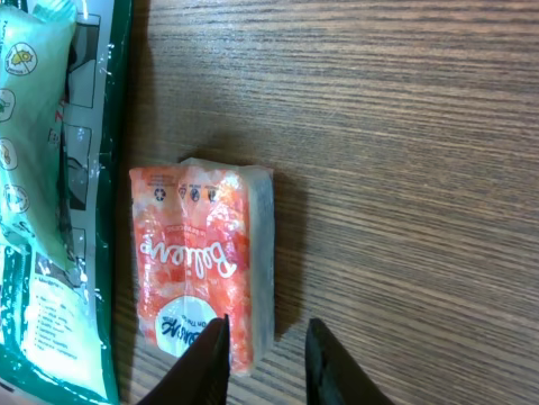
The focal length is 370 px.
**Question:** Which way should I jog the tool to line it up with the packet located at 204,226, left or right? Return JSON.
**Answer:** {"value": "left"}

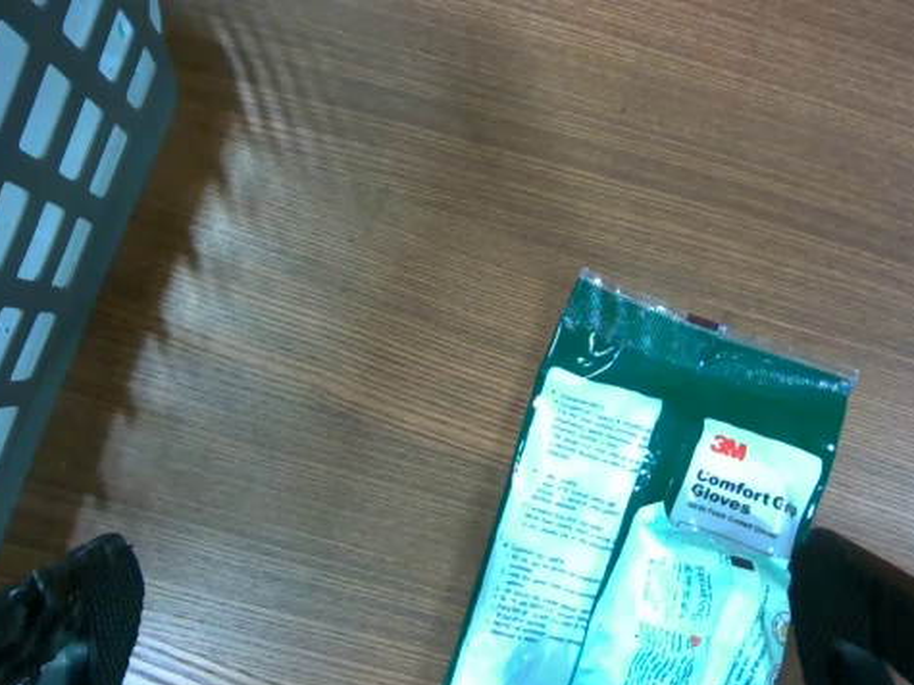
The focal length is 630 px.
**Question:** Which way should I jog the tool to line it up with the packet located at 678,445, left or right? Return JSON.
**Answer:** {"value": "right"}

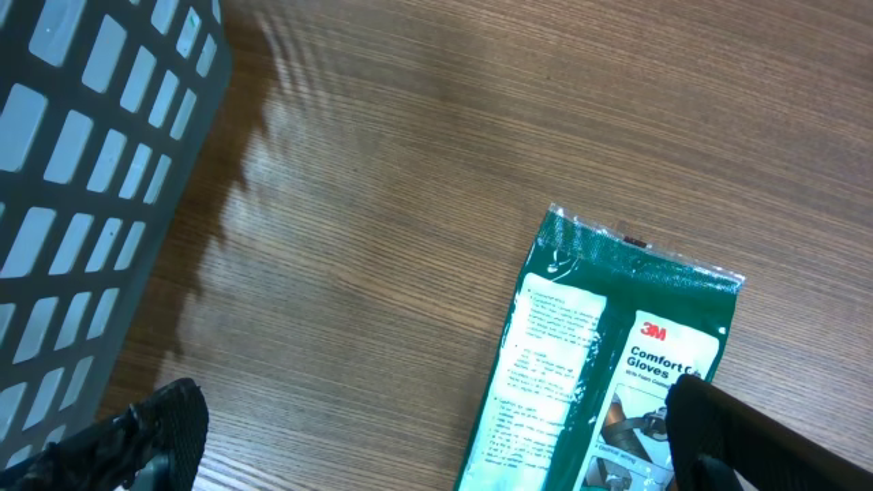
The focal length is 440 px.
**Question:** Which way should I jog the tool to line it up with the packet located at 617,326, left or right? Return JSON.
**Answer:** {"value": "right"}

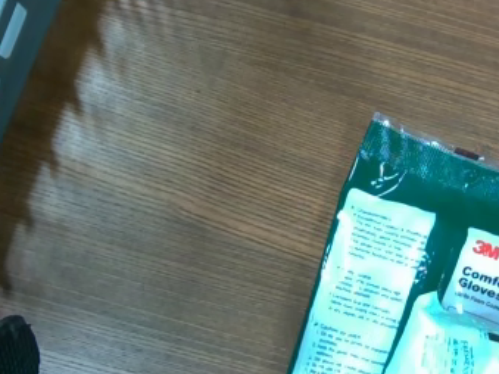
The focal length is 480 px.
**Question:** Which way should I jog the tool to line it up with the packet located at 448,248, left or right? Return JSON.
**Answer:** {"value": "right"}

